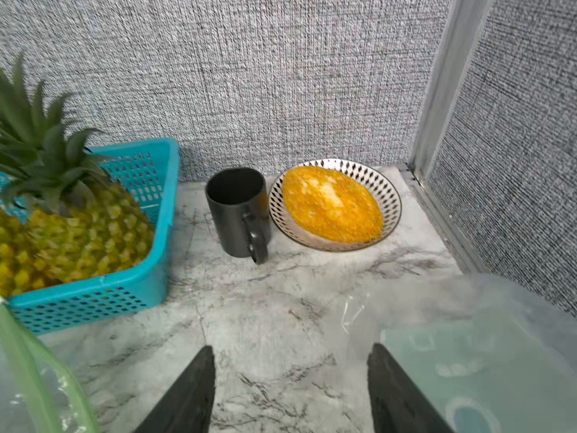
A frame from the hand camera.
The side offset from the fingertips to the teal basket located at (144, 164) works out to 0.250 m left.
In this image, the depth of the plate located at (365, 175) is roughly 0.475 m.
Measured left/right from the fingertips, the black mug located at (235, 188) sits 0.088 m left.
The plate is positioned to the gripper's right.
